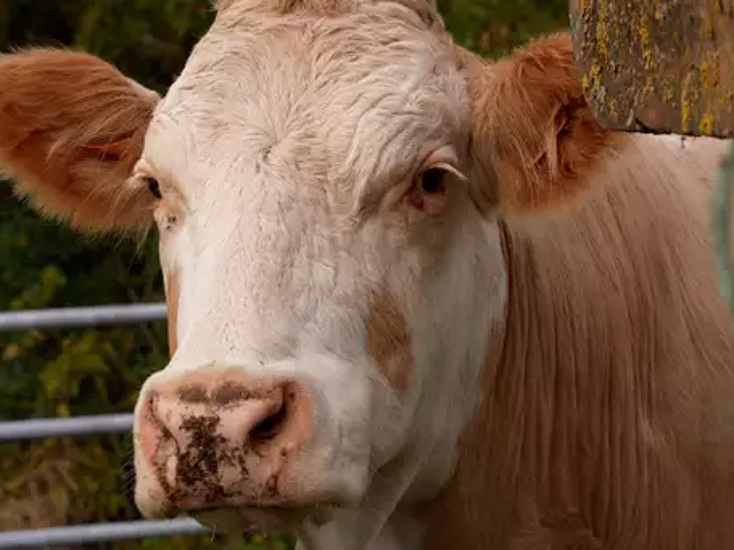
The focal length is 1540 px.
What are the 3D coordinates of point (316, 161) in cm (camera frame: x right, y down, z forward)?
(-9, -19, 260)

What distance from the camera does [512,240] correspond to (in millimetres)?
3174

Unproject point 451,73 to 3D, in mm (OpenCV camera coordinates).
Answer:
(160, -383, 2911)

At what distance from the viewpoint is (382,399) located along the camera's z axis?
262 centimetres

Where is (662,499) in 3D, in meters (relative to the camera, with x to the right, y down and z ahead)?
(0.61, 0.47, 3.18)

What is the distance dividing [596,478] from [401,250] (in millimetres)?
802

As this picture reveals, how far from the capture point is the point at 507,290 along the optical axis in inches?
124

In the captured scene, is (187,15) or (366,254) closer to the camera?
(366,254)

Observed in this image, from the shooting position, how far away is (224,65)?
2.78m

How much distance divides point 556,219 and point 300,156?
76 cm

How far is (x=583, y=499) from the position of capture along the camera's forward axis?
321 centimetres

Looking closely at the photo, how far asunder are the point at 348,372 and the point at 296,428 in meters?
0.22

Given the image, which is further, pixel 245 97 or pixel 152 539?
pixel 152 539

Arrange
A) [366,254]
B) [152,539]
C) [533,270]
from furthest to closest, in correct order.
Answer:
1. [152,539]
2. [533,270]
3. [366,254]

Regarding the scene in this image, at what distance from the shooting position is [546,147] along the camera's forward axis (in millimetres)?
2945

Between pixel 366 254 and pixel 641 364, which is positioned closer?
pixel 366 254

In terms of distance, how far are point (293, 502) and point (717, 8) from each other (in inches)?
45.4

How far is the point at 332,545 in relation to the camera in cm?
291

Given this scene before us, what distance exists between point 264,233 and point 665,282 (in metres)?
1.12

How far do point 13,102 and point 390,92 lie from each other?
3.13 feet

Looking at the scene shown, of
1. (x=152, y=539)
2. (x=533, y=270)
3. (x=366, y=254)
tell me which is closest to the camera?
(x=366, y=254)

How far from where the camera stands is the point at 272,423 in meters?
2.29

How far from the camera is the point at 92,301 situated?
7.35 metres
